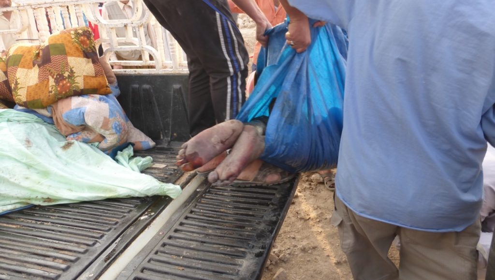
A grasp on the sandal @ 264,176 requires a jaw opening of about 9 cm.
The distance from the camera to the blue plastic bag @ 301,101 is 161 cm.
The estimated depth of the sandal @ 264,176 from the camera is 175 cm.
